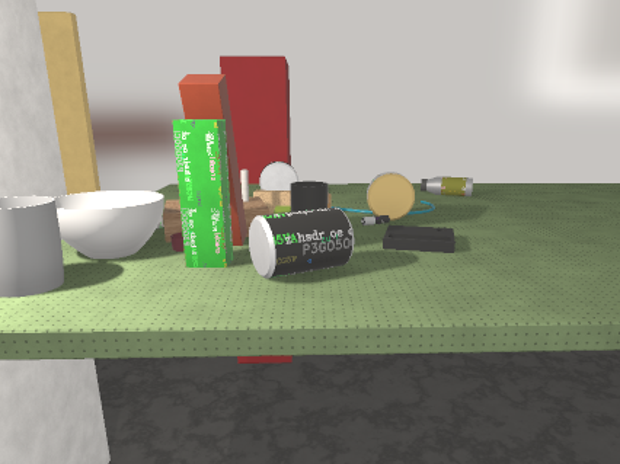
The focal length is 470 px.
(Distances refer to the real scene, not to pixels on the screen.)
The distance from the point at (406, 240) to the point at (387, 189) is 198 millimetres.
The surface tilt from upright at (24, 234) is 1 degree.
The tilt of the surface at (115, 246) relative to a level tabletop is 50 degrees.
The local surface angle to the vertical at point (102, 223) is 15 degrees.
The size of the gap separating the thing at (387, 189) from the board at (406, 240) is 104 millimetres.
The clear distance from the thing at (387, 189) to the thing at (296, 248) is 243 millimetres.
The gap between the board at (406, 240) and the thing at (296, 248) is 92 millimetres.
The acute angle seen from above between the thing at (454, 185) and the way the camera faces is 71 degrees.
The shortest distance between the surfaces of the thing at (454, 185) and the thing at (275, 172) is 296 millimetres.
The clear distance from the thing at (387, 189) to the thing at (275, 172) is 213 millimetres.
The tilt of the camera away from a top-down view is 76 degrees.
